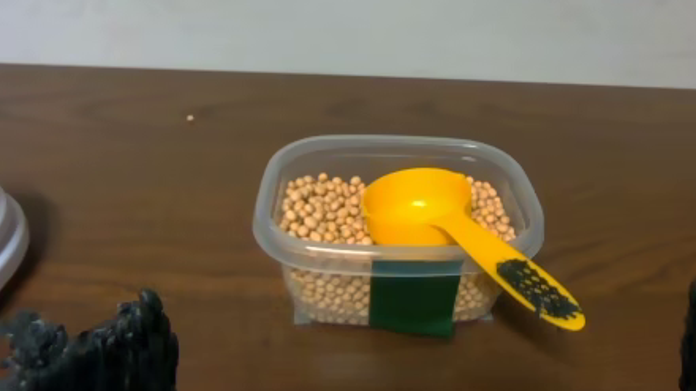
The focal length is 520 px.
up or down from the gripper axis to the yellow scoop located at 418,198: down
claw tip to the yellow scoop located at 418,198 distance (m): 0.213
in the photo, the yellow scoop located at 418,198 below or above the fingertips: above
